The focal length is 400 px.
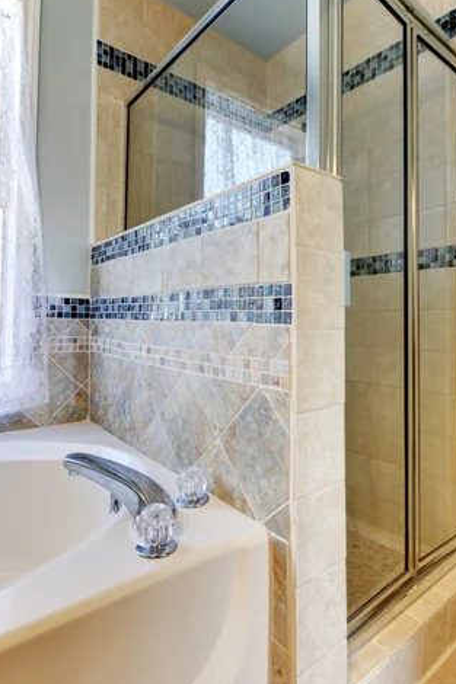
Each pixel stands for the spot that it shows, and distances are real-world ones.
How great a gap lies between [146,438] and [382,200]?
3.25 feet

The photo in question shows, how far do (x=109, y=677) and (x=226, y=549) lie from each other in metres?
0.24

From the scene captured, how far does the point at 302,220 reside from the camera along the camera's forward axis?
739 millimetres

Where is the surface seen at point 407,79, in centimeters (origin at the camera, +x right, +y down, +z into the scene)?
(56, -82, 122)

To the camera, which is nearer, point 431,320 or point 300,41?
point 300,41

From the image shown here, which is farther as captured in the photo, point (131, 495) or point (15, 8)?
point (15, 8)

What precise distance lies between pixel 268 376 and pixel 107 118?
138cm

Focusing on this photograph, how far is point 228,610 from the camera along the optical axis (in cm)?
74

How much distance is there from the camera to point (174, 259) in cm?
106

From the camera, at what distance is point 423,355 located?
132 centimetres

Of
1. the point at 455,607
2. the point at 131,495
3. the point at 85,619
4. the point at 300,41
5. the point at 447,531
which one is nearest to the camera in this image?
the point at 85,619

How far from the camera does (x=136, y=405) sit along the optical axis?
4.12 feet

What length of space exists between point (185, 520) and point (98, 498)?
425mm

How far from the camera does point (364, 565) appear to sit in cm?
110

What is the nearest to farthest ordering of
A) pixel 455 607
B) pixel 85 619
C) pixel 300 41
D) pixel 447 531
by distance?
pixel 85 619 → pixel 300 41 → pixel 455 607 → pixel 447 531

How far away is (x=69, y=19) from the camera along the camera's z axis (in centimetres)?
146

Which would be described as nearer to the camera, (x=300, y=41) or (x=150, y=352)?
(x=300, y=41)

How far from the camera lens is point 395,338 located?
4.14 feet

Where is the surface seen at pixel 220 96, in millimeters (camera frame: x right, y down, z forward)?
(-27, -923, 1451)

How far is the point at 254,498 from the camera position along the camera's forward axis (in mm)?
825

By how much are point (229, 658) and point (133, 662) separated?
19cm

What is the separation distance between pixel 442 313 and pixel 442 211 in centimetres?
35

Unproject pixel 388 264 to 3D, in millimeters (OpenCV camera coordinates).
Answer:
(485, -240, 1221)
